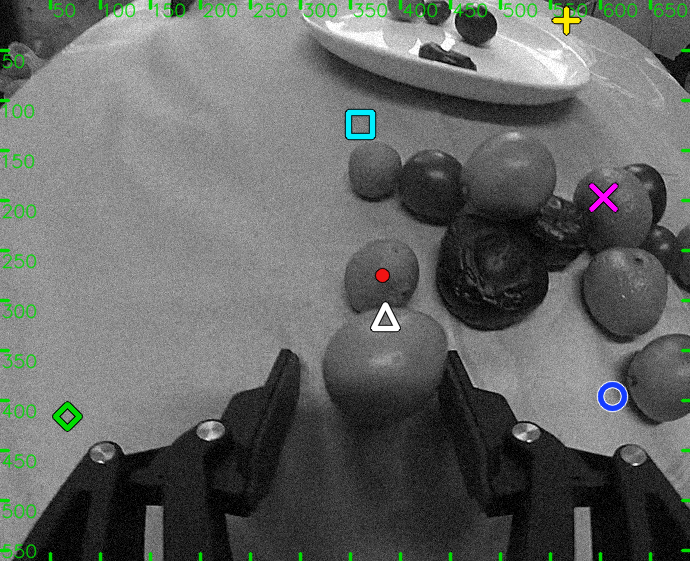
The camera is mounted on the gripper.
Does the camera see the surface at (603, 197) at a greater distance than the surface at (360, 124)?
no
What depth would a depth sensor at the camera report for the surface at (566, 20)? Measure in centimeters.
39.6
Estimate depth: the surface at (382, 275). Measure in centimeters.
12.5
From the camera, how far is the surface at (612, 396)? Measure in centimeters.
12.0
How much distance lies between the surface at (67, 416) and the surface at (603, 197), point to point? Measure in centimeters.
24.7
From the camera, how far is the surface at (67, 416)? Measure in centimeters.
10.7
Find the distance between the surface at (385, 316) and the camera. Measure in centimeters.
10.6
